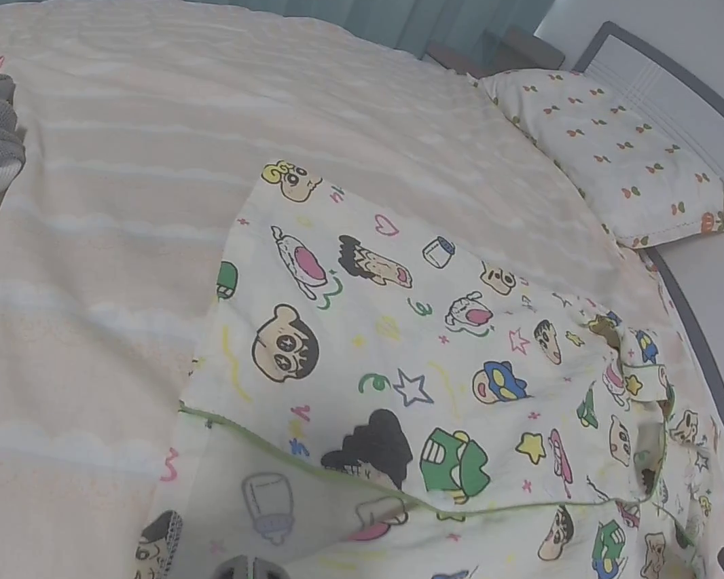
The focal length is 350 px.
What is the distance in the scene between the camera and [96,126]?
264 mm

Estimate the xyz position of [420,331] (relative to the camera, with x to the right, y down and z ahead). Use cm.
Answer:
(4.0, 2.7, 24.5)

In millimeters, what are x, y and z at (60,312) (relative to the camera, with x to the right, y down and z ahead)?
(-153, 4, 139)

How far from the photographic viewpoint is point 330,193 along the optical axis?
0.948 feet

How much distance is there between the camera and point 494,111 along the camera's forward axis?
90.1cm

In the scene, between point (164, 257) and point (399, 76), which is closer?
point (164, 257)

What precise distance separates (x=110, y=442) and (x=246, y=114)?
351 mm

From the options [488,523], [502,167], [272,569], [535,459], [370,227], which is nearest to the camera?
[272,569]

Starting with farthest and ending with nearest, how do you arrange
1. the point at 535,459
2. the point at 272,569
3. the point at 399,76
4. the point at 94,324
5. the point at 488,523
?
1. the point at 399,76
2. the point at 535,459
3. the point at 488,523
4. the point at 94,324
5. the point at 272,569

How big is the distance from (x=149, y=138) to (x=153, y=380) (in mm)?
242

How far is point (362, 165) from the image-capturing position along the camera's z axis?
14.48 inches

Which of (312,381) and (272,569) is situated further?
(312,381)

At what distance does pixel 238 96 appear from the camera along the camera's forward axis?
1.250 feet

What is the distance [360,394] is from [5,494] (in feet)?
0.612

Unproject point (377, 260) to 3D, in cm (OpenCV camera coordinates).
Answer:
(1.2, -2.2, 27.3)

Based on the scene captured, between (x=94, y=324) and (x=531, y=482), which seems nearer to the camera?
(x=94, y=324)

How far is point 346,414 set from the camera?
179 mm

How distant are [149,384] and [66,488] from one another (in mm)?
62

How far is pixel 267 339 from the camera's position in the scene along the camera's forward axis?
18.1 centimetres

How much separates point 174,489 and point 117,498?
0.085 ft

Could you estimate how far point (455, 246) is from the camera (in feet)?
1.080

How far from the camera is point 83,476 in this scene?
10.2 centimetres

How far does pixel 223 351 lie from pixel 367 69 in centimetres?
71.0
